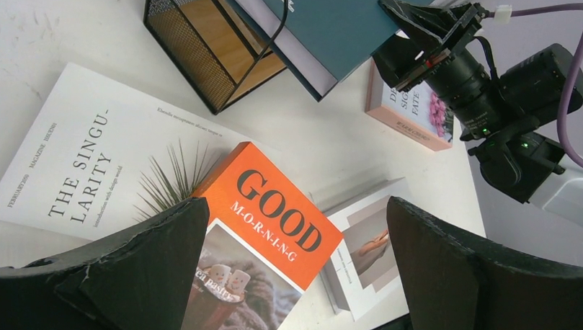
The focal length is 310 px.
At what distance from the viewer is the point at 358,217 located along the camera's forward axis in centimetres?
49.7

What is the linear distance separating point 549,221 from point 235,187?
2.382 feet

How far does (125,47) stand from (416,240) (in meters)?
0.437

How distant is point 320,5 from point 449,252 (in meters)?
0.283

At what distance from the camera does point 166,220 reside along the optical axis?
0.109m

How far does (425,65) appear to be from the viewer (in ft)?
1.138

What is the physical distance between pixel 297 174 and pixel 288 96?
0.430ft

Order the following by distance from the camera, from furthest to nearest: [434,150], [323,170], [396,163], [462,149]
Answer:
1. [462,149]
2. [434,150]
3. [396,163]
4. [323,170]

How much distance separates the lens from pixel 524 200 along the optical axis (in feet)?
1.164

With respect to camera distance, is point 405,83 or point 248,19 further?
point 405,83

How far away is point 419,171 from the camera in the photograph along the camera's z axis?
66.1cm

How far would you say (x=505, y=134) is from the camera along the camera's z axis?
0.348 metres

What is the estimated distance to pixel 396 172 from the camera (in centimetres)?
62.4

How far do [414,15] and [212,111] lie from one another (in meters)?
0.284

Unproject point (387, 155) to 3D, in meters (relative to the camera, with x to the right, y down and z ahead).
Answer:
(0.191, -0.019, 0.619)

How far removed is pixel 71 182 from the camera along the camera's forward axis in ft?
1.043

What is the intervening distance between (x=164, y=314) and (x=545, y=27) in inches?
37.03

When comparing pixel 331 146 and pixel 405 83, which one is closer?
pixel 405 83

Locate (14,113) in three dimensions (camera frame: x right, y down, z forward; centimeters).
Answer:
(-29.7, -5.5, 33.9)

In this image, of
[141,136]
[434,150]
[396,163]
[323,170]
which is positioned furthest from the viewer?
[434,150]

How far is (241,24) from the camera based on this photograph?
1.027ft

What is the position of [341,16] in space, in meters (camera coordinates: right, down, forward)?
(0.050, -0.146, 0.307)

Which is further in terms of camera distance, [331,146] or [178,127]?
[331,146]
